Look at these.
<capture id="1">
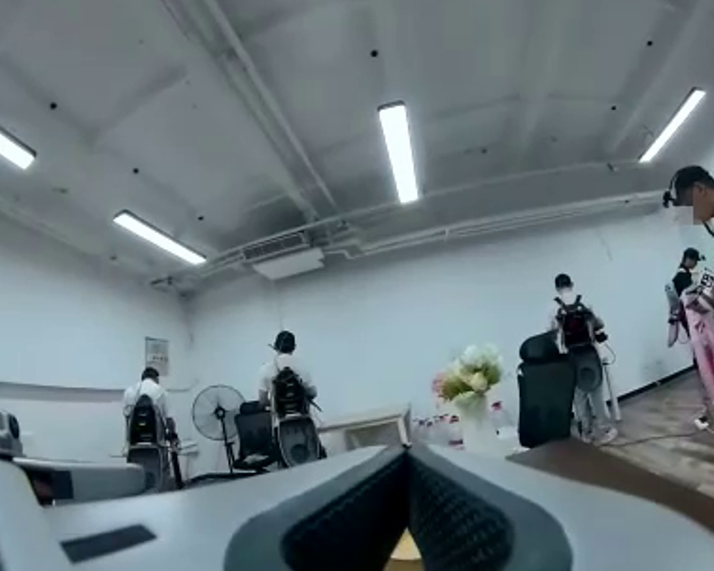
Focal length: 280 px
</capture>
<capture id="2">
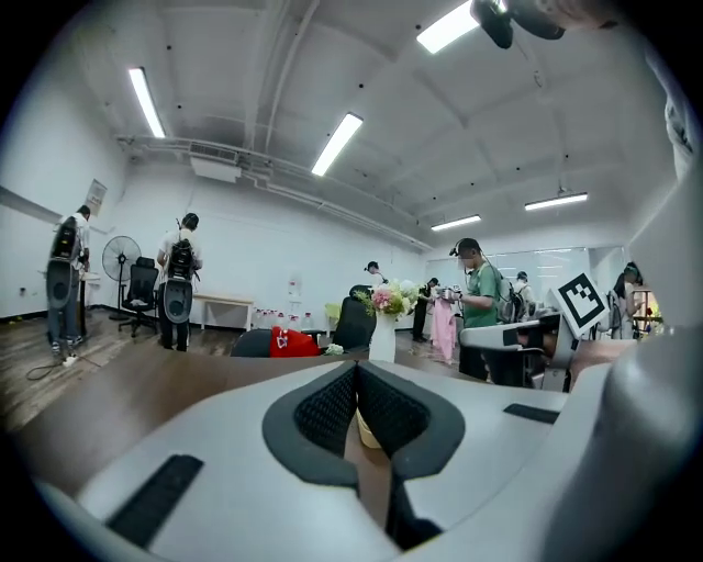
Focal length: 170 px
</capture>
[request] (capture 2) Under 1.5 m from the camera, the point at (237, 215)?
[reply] No
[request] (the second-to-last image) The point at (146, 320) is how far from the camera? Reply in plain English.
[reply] It's about 3.74 m away.
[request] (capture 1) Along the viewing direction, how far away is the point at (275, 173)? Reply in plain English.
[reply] 2.94 m from the camera.
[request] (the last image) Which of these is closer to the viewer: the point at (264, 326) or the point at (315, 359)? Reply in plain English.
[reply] It's the point at (315, 359).
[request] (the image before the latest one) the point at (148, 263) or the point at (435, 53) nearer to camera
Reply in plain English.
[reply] Pretty sure it's the point at (435, 53).
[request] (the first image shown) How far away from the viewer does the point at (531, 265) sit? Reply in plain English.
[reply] Estimated at 3.37 m.
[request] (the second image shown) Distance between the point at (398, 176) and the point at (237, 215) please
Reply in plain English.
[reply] Close to 3.32 m.
